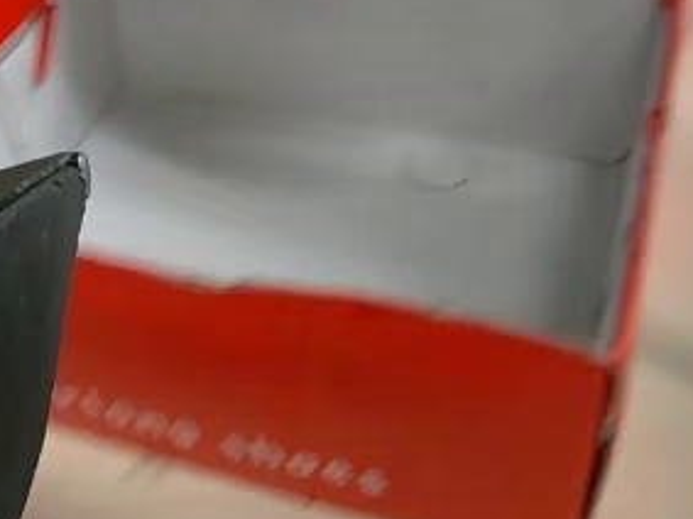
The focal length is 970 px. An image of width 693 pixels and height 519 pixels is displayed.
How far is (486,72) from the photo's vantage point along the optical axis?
308 mm

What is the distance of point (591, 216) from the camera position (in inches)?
11.72

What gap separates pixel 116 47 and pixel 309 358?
0.186m

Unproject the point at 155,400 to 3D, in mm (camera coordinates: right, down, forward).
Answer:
(-44, 32, 230)

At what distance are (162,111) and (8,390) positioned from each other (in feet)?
0.906

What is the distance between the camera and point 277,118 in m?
0.340

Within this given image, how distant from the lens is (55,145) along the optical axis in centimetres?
32.3

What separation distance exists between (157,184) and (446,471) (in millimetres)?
153

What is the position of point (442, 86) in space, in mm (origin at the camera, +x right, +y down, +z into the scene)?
(32, -57, 317)

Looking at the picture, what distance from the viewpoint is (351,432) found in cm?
21.1

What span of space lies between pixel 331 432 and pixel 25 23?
0.169 metres

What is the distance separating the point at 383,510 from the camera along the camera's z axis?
23.3 centimetres

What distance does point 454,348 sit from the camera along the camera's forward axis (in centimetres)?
17.8

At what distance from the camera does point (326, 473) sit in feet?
0.749

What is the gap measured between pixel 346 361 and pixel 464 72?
0.487ft

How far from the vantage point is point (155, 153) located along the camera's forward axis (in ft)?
1.082

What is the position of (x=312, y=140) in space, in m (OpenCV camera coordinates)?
(-0.012, -0.041, 0.330)
